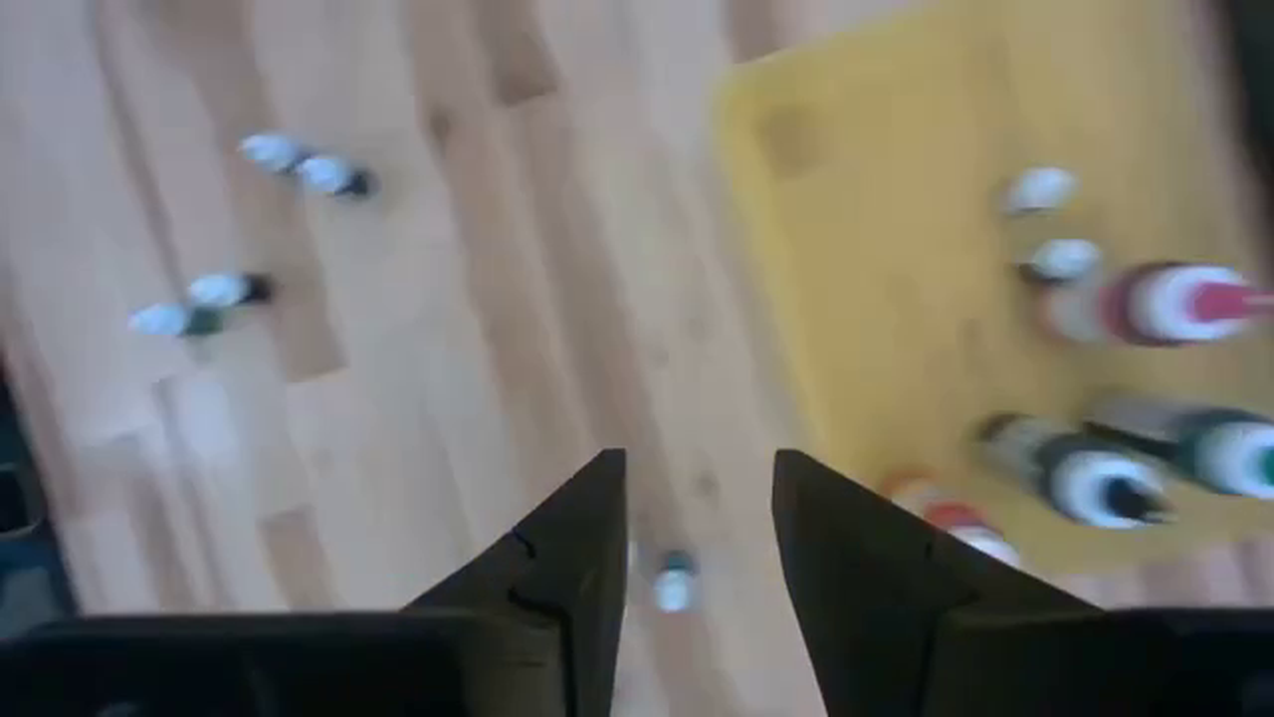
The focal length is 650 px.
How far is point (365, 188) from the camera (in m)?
0.37
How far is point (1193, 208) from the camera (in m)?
0.32
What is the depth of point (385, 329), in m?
0.38
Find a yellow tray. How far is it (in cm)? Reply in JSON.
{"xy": [882, 126], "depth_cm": 33.4}
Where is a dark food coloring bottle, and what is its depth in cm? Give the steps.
Pixel: (1103, 488)
Edge pixels: (1059, 510), (1094, 439)
Apparent size = sqrt((1094 - 1059)**2 + (510 - 439)**2) = 79 px
Real size ~ 3.2 cm
Depth = focal length * real size / apparent size = 650 * 3.2 / 79 = 26.3 cm
